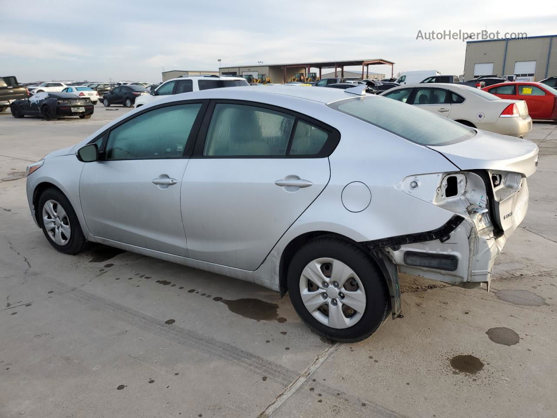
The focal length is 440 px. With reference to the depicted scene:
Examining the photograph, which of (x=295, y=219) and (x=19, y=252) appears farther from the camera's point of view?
(x=19, y=252)

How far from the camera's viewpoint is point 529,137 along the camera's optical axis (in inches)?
486

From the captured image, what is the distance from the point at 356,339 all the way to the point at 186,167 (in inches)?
66.6

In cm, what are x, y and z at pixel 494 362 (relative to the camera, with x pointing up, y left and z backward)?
(-91, -128, -263)

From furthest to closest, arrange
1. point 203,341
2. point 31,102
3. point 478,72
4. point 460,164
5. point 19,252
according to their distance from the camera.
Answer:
point 478,72
point 31,102
point 19,252
point 203,341
point 460,164

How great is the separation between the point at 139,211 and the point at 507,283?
3052 millimetres

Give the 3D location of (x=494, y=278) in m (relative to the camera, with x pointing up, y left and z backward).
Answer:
(-0.58, -1.80, -3.71)

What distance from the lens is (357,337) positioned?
278 centimetres

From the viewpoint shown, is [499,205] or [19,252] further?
[19,252]

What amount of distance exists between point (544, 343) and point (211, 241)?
7.53 ft

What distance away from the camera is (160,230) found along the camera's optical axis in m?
3.51

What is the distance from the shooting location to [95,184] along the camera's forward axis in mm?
3842

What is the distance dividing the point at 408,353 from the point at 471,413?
548mm

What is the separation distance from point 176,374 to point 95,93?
29937 mm

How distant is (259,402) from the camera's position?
92.2 inches

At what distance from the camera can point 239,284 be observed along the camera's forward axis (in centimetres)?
375

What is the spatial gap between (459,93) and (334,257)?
870 cm

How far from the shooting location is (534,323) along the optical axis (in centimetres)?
302

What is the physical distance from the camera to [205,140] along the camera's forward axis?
326cm

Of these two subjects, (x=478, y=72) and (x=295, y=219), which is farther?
(x=478, y=72)

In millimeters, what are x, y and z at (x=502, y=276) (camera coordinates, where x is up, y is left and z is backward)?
(-571, -1888, -3744)

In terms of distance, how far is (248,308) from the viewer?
11.0ft

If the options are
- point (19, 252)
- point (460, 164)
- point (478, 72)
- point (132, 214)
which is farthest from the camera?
point (478, 72)
